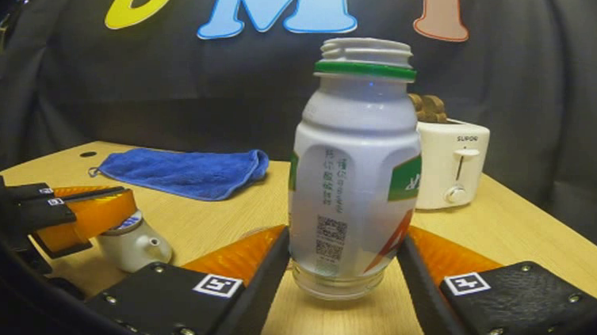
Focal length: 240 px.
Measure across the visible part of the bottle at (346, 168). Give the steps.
Actual size ≈ 5.5 cm
Edges: (291, 163), (419, 175)
Size in pixels = √((419 - 291)² + (175 - 163)²) = 129 px
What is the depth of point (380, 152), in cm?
8.7
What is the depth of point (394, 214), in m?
0.099
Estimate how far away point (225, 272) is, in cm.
8.4
